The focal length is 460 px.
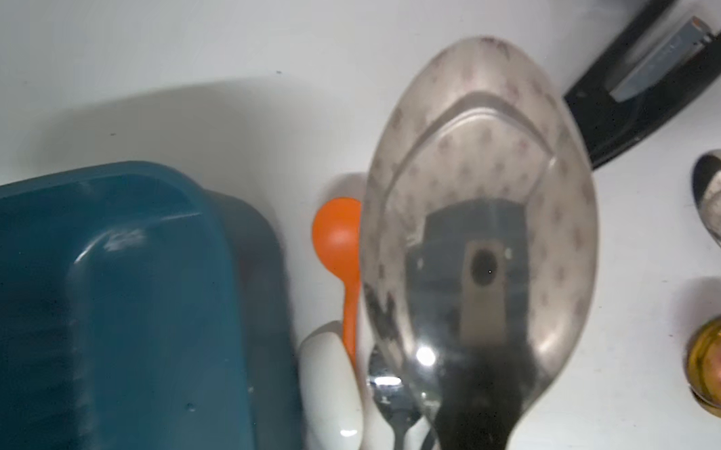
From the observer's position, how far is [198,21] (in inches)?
11.54

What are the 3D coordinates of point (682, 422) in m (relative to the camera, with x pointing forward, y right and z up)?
(0.198, 0.160, -0.093)

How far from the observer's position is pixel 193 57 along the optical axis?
293mm

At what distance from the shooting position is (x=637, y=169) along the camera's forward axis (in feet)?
0.68

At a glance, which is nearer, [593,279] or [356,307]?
[593,279]

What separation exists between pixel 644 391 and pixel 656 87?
5.51 inches

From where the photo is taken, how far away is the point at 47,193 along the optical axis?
27.2cm

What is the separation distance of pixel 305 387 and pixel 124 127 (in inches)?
7.09

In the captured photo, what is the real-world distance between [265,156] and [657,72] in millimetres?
208

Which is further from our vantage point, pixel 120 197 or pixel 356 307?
pixel 120 197

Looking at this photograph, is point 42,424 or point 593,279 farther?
point 42,424

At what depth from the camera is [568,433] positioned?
0.711 ft

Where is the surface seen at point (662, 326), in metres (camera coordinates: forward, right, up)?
(0.202, 0.152, -0.048)

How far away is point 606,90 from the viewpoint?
193mm

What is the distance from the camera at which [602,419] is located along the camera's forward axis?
211 mm

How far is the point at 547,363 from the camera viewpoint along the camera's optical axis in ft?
0.24

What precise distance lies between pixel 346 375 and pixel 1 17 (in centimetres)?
29.9

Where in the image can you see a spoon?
[479, 222]
